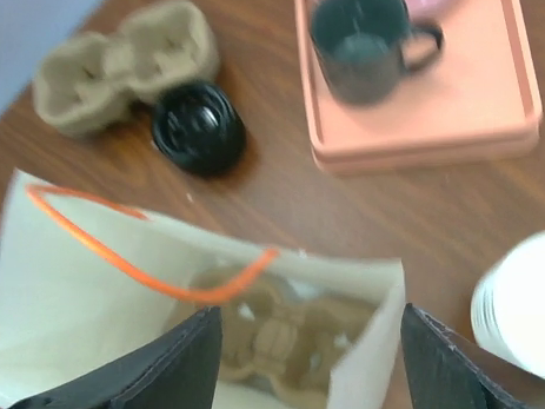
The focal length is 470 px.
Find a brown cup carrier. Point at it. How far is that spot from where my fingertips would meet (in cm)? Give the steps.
Where the fingertips would meet: pixel (309, 311), depth ≈ 14.9 cm
Brown cup carrier: pixel (88, 80), depth ≈ 56.0 cm
Forward = object depth - fingertip depth = 56.0 - 14.9 = 41.1 cm
Right of the fingertips ≈ -27.4 cm
Down from the fingertips ≈ -23.1 cm
Straight-line distance = √(forward² + right² + down²) = √(41.1² + (-27.4)² + (-23.1)²) = 54.5 cm
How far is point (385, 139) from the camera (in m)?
0.461
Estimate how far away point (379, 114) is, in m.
0.493
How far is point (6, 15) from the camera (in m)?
0.577
